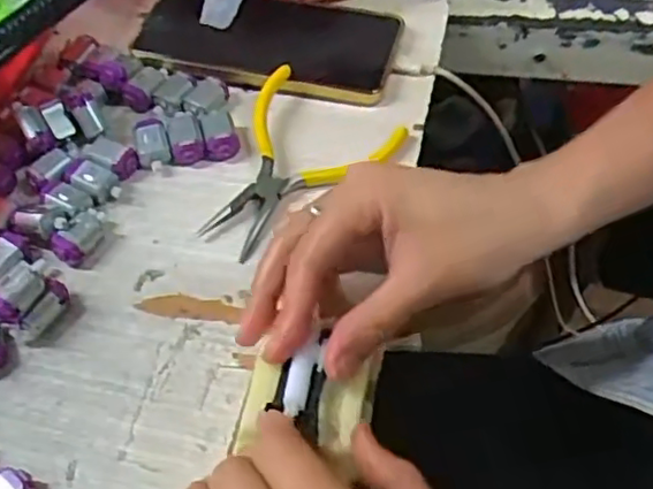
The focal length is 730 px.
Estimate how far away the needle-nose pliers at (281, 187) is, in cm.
40.0
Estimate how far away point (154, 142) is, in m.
0.41
